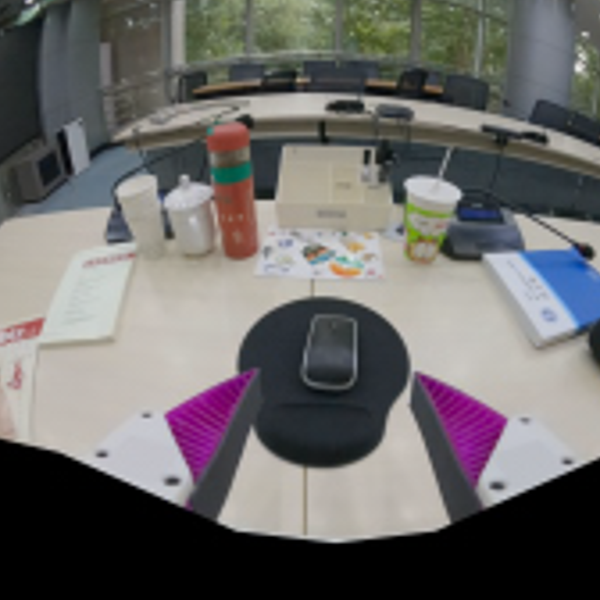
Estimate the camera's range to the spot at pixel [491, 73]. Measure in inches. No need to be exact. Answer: 136 inches
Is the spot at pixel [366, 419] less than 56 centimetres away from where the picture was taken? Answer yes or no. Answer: Yes
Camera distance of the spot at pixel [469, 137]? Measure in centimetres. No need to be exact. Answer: 133 centimetres
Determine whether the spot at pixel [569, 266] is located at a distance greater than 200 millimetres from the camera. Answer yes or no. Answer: Yes
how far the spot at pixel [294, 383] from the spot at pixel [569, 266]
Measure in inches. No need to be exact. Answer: 22 inches
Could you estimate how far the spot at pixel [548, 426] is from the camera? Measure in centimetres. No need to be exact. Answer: 27 centimetres
